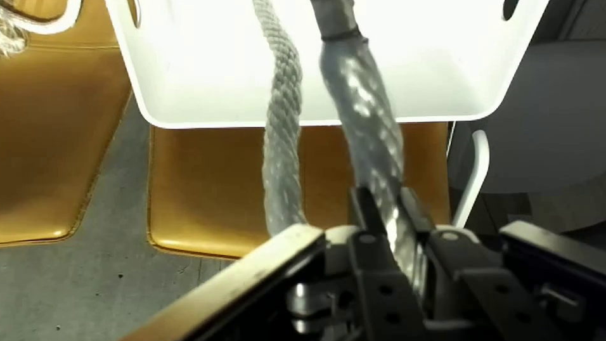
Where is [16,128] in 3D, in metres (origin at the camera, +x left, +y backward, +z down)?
(0.320, -0.521, -0.047)

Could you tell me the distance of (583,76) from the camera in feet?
3.370

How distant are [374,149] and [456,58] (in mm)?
443

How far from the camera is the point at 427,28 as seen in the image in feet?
1.907

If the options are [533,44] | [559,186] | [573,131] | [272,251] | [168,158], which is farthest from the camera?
[559,186]

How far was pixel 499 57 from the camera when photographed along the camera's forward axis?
1.575 feet

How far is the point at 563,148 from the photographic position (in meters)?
1.197

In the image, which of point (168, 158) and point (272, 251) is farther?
point (168, 158)

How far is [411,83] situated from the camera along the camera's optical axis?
535mm

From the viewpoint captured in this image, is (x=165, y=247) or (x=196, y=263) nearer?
(x=165, y=247)

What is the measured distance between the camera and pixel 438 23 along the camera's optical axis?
577mm

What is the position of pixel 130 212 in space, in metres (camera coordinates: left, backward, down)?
(0.238, -0.642, 0.058)

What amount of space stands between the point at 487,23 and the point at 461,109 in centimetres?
9.4

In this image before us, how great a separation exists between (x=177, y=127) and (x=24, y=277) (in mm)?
283

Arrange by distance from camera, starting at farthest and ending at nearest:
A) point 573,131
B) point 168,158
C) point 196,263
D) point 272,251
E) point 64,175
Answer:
point 573,131, point 196,263, point 168,158, point 64,175, point 272,251

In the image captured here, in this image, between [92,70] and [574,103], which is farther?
[574,103]

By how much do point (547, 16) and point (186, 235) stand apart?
138.8 cm

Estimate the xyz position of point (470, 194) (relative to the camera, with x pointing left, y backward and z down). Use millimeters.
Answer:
(-350, -969, 51)

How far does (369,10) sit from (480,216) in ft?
3.701

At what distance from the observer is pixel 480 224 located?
4.934 ft

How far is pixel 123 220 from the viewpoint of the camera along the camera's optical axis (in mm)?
632

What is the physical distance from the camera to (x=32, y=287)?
560 millimetres

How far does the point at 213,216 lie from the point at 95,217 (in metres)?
0.220
